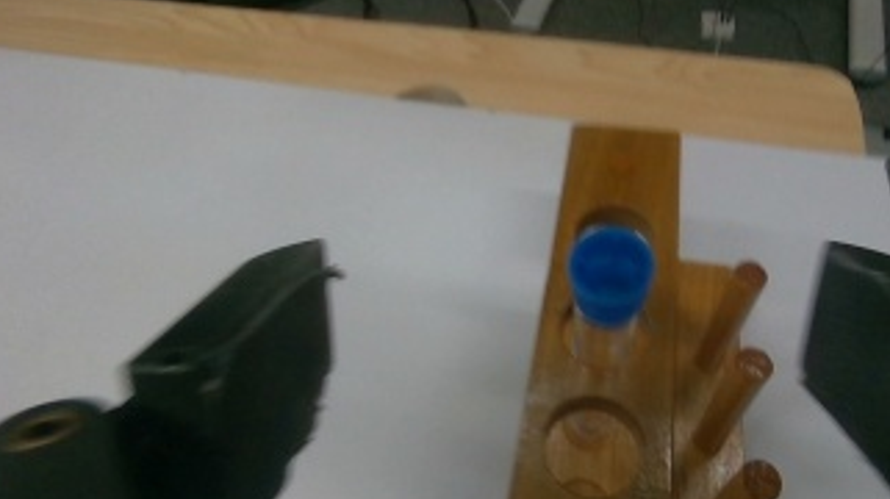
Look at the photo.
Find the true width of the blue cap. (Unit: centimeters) About 1.5 centimetres
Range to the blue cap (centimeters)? About 11.7 centimetres
